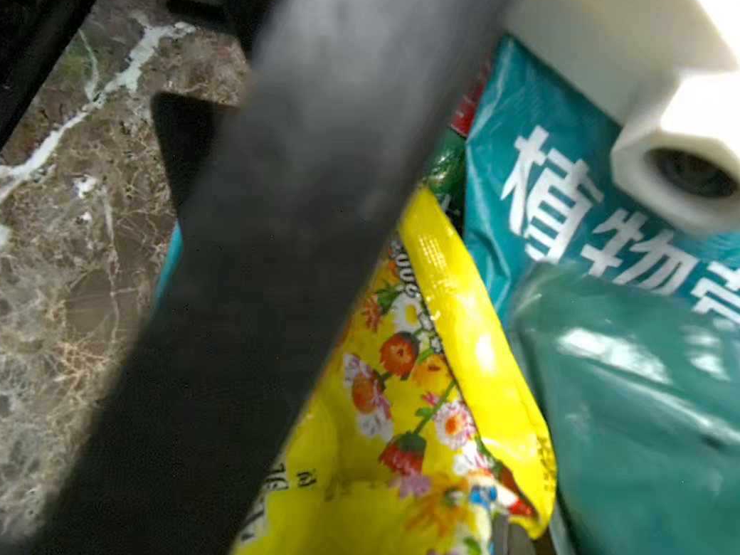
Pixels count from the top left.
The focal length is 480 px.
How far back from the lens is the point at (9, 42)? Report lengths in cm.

29.4 cm.

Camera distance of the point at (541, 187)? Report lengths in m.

0.111 m.

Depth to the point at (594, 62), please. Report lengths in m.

0.084 m.

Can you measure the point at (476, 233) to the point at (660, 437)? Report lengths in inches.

2.3 in.

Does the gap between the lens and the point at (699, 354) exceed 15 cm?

No.

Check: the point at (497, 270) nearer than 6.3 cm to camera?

No.

